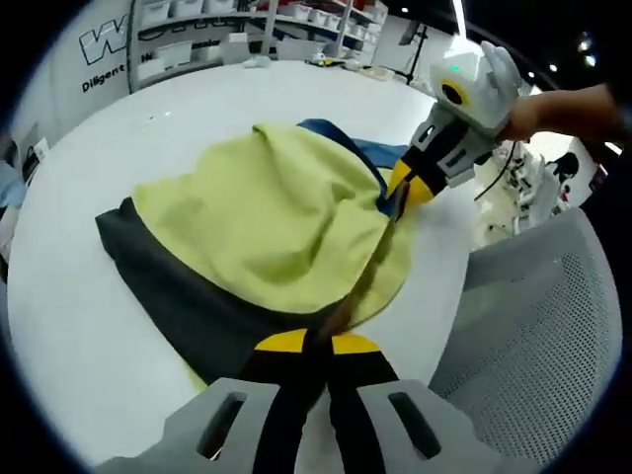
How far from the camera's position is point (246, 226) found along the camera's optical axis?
0.146 meters

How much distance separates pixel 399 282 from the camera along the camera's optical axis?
0.163 m

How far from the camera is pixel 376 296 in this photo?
151 mm

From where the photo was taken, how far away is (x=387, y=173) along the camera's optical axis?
247 mm

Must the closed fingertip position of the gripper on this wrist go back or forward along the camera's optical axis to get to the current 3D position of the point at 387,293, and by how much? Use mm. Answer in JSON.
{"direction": "forward", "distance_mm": 30}

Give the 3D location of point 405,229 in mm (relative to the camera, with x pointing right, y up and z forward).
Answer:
(87, 7, 203)

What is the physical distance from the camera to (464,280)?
0.181 meters

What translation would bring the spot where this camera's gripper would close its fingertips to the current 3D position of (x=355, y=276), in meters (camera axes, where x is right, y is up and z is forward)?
(0.029, 0.021, 0.026)

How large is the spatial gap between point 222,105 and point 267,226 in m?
0.356

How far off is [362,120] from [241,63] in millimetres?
953

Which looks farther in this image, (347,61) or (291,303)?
(347,61)

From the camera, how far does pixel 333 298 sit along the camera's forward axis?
0.140 meters

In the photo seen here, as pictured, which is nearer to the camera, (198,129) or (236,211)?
(236,211)

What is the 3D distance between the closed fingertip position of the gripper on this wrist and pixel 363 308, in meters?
0.039

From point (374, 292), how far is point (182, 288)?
0.141m

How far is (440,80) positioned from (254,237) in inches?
8.02

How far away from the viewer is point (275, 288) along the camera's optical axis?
13.5cm

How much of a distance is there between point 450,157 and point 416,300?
0.140 metres

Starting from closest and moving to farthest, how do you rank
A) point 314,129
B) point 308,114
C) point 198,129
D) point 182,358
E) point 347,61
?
point 182,358
point 314,129
point 198,129
point 308,114
point 347,61

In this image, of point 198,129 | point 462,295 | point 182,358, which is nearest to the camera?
point 182,358

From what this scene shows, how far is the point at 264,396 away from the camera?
0.050 m

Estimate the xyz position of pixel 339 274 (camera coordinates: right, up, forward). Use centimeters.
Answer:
(1.4, -2.7, 15.0)

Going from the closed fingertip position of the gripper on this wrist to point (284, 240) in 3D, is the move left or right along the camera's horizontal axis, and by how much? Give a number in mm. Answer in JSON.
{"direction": "left", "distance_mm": 22}

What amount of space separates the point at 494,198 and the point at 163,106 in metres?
3.438

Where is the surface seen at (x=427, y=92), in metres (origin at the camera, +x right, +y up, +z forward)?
(1.579, 2.132, 2.269)

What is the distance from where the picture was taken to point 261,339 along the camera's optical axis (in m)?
0.114

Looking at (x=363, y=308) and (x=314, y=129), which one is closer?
(x=363, y=308)
